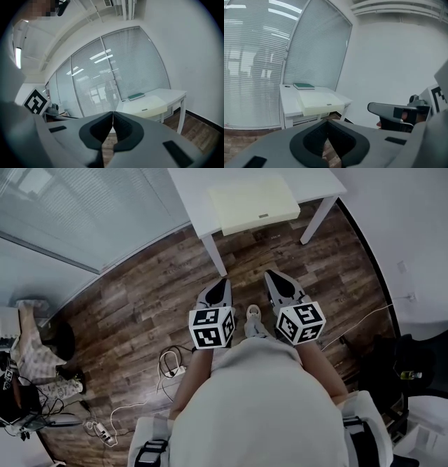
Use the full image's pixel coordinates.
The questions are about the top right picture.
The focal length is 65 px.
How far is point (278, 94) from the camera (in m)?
0.76
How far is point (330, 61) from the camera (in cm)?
114.0
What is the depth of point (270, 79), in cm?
64.7
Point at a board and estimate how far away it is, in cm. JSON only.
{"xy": [319, 100], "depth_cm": 44.2}
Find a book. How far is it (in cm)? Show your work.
Pixel: (304, 86)
Edge pixels: (294, 86), (314, 86)
Span in the image = 314 − 294 = 20 px
Physical span ≈ 26.8 cm
Depth = focal length × physical span / span in the image = 65 × 26.8 / 20 = 87.1 cm
